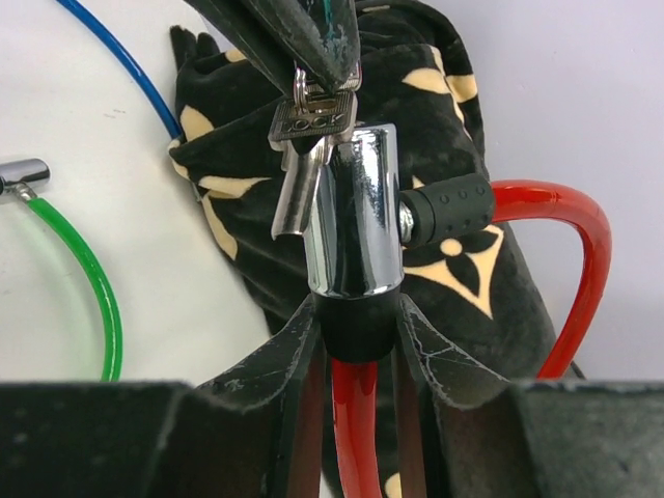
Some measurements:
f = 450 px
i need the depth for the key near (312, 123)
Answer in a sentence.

I'd say 10.0 cm.

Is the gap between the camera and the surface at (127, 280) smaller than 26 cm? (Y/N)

N.

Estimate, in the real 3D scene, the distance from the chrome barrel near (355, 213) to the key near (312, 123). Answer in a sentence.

That's roughly 2.3 cm.

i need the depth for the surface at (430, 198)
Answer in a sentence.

The depth is 11.8 cm.

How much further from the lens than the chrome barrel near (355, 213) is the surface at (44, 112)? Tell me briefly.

30.2 cm, approximately.

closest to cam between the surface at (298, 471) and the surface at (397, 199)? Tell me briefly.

Looks like the surface at (298, 471).

